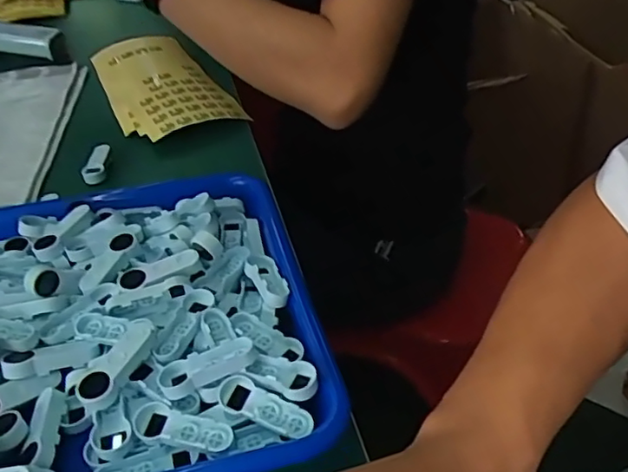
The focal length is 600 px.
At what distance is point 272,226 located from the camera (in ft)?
1.36

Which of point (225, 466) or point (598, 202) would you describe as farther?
point (598, 202)

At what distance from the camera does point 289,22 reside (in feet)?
1.42

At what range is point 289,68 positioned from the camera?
1.435 feet

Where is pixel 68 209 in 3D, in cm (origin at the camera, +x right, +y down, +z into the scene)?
(-17.1, -1.8, 41.6)

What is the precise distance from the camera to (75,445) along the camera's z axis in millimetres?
302

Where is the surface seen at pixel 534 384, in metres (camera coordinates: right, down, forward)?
(0.103, 0.069, 0.278)

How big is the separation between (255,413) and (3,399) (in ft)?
0.43

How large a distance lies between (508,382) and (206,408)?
0.15m

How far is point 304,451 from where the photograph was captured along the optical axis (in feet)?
0.90

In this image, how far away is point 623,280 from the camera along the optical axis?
12.00 inches

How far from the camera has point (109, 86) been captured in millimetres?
613

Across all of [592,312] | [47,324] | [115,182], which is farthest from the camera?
[115,182]

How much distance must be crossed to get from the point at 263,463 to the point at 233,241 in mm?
187

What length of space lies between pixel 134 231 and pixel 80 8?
1.756 ft

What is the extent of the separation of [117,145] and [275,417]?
0.33 m

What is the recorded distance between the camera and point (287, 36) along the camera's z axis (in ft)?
1.42

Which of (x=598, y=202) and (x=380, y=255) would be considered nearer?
(x=598, y=202)

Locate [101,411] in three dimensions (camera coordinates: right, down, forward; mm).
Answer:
(-106, 87, 298)

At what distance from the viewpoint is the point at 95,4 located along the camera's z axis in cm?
78.8

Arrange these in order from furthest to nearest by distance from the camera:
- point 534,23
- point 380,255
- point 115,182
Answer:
1. point 534,23
2. point 380,255
3. point 115,182

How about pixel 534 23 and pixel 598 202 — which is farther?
pixel 534 23

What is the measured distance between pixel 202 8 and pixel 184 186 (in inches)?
5.06
